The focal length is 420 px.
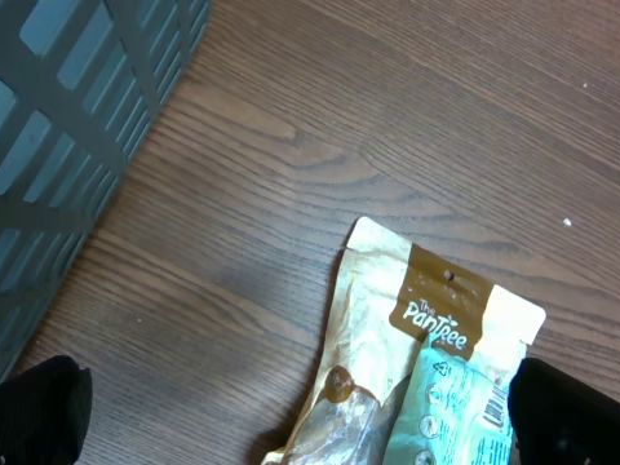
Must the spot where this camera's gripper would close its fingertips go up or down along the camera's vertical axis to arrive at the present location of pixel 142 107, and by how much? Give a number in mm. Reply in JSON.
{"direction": "up", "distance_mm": 103}

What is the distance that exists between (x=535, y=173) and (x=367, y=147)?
0.13 meters

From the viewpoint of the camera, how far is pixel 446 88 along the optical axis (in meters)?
0.32

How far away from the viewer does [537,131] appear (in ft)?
1.09

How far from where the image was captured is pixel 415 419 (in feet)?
0.84

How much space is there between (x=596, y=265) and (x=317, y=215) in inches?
8.71

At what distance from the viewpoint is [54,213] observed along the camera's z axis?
7.42 inches

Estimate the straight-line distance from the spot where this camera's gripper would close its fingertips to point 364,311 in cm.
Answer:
18.4

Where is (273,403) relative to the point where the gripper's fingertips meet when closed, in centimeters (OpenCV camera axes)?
(-1.9, 8.2, 18.9)

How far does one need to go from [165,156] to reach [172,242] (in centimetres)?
5.9

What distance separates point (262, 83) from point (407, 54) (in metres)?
0.11

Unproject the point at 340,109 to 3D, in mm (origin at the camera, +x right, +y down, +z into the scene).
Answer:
(21, -90, 307)

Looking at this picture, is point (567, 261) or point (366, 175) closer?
point (366, 175)

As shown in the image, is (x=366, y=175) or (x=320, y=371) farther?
(x=366, y=175)

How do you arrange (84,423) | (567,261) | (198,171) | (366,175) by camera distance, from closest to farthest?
(84,423)
(198,171)
(366,175)
(567,261)

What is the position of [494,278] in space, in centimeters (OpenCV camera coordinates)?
(13.6, 3.4, 31.7)

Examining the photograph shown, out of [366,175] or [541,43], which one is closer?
[366,175]

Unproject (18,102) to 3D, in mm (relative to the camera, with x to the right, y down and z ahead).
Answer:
(-84, -38, 116)

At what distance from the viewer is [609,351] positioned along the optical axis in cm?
33.0

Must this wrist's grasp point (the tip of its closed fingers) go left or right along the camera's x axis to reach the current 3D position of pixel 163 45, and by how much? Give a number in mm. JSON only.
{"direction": "left", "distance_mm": 67}

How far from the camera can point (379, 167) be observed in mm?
308

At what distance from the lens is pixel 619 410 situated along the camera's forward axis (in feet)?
0.23

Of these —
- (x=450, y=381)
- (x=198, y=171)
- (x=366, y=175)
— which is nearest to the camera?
(x=450, y=381)

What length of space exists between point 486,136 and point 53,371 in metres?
0.32

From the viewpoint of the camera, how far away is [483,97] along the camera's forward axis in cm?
32.7

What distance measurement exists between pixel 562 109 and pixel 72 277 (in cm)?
38.2

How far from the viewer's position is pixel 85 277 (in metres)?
0.27
